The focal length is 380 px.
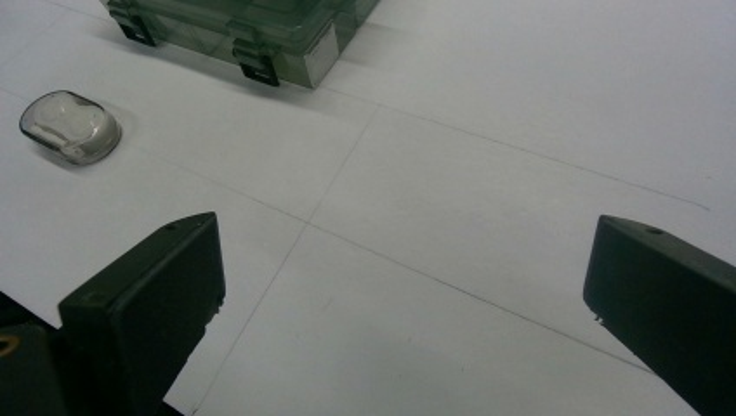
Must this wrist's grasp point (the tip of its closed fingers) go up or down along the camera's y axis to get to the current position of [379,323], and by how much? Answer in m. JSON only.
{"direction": "down", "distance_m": 0.051}

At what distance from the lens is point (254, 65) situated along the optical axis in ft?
0.796

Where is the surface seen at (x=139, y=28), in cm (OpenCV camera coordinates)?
(-16.8, -13.2, 27.7)

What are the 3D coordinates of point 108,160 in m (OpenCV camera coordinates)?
(-0.172, -0.031, 0.249)

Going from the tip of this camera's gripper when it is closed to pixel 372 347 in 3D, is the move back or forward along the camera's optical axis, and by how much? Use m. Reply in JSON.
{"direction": "forward", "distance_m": 0.069}

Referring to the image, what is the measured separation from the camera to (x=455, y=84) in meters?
0.250

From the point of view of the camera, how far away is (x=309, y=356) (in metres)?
0.182

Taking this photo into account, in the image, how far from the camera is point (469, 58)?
25.9 cm

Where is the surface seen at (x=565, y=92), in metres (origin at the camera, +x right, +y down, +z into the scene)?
(0.126, -0.073, 0.239)

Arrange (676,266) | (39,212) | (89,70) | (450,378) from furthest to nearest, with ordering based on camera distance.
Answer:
(89,70) > (39,212) > (450,378) > (676,266)

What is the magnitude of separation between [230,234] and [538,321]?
0.554 ft

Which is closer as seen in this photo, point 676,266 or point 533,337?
point 676,266

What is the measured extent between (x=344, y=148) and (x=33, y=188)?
0.205 m

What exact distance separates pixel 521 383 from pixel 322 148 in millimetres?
166

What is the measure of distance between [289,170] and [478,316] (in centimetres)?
13.5

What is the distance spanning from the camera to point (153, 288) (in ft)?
0.215

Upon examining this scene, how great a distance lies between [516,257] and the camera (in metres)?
0.194

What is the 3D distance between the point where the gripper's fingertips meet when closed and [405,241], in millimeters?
92

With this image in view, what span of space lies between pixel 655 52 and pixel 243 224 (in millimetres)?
286

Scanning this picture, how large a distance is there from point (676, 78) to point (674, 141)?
5.0cm

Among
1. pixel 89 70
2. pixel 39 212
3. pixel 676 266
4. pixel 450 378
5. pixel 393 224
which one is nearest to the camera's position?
pixel 676 266

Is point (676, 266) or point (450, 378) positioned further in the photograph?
point (450, 378)

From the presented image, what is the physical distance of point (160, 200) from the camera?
0.757 ft

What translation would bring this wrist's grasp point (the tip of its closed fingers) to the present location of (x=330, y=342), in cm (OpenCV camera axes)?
(-2.7, 5.9, 7.1)

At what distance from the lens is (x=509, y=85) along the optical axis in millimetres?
245

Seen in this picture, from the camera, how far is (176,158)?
244 millimetres
